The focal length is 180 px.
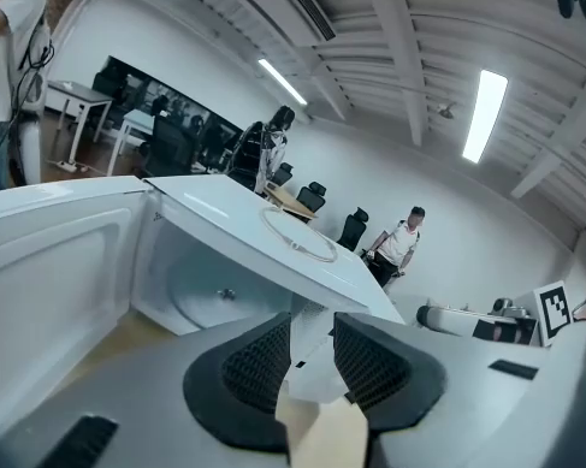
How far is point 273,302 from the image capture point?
0.47 metres

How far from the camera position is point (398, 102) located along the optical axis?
7.155ft

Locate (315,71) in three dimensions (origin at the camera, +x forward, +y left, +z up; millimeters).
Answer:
(2384, -307, 2711)

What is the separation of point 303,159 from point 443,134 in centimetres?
284.8

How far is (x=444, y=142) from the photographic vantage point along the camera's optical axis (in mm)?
2132

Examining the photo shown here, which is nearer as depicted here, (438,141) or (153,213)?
(153,213)

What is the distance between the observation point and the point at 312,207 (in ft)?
10.33

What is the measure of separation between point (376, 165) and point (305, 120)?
2.34 m

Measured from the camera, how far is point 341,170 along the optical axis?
334.1 centimetres

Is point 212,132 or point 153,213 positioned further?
point 212,132

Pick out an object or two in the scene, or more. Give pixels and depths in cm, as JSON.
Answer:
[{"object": "hub", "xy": [226, 295], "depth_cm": 40.9}]

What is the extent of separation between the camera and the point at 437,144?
87.12 inches

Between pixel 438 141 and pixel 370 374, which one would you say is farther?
pixel 438 141

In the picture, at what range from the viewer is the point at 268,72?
2935 millimetres

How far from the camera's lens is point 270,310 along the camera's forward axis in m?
0.44

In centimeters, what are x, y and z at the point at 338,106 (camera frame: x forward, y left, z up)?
(306.5, -85.4, 254.5)

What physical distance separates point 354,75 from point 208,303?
347.1 cm

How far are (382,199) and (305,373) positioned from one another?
9.946 feet
